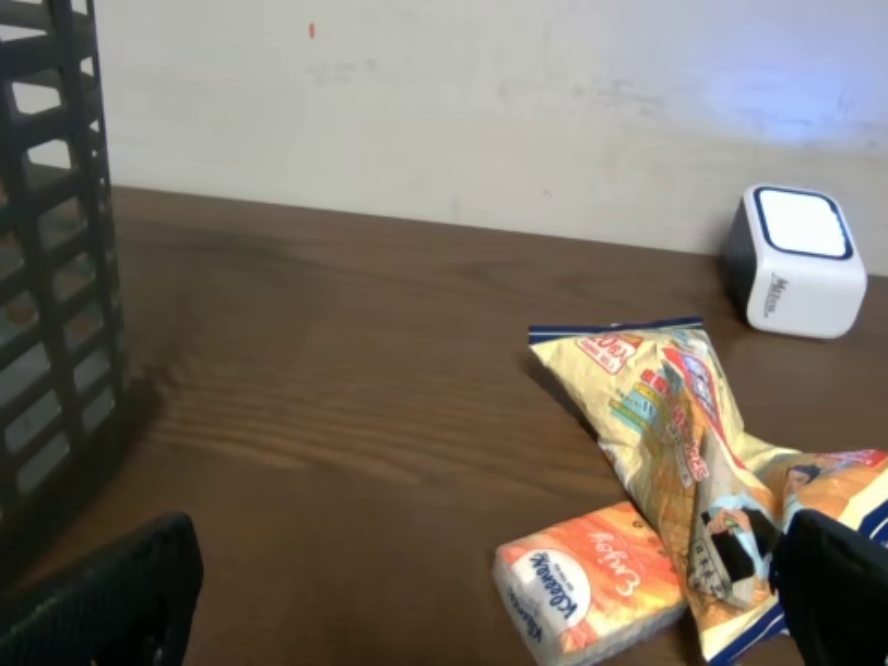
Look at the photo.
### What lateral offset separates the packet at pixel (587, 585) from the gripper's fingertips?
4.2 centimetres right

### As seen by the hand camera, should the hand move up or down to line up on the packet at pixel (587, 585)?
down

